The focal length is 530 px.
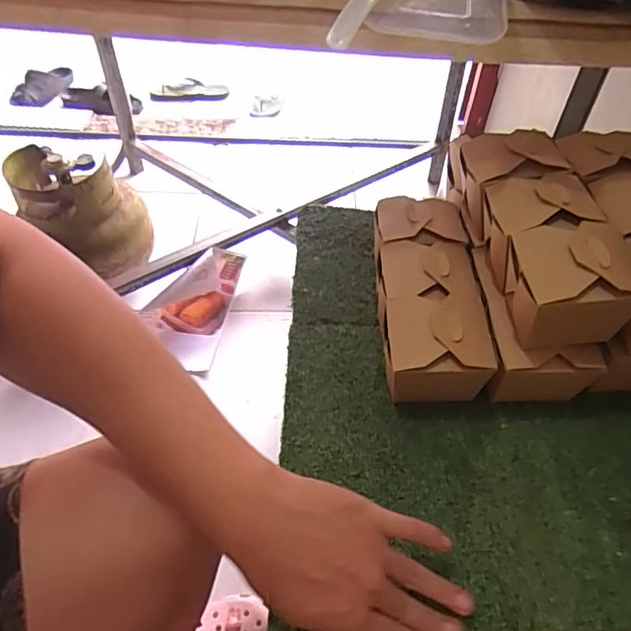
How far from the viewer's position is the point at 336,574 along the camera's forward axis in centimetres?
36.2

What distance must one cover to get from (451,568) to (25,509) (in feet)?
1.097

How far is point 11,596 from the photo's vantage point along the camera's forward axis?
1.246 ft

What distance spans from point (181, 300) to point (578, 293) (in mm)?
855

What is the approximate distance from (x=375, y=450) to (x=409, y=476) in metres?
0.040

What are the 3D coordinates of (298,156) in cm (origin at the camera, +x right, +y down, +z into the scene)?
(-5.3, -51.1, 167.2)

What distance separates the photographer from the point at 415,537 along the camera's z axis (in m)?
0.398

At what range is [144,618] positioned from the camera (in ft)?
1.366

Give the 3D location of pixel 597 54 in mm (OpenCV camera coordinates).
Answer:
(255, -236, 450)

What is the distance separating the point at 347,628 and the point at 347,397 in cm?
22.2

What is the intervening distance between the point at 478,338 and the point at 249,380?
77.9 cm

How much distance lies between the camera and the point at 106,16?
19.06 inches

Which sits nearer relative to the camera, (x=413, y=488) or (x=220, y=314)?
(x=413, y=488)

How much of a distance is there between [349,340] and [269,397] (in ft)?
2.128

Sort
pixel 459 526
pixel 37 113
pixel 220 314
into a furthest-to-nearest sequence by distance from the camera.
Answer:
pixel 37 113, pixel 220 314, pixel 459 526

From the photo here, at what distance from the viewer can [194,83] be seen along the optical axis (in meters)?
1.955

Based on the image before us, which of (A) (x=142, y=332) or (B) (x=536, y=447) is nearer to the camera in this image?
(A) (x=142, y=332)

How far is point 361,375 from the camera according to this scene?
0.571m

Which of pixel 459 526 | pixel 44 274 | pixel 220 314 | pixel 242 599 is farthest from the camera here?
pixel 220 314

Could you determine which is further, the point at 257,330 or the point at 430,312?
the point at 257,330

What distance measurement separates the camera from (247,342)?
46.93 inches

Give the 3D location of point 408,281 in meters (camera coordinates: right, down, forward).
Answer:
(0.096, -0.035, 0.540)

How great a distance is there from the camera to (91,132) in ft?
5.501
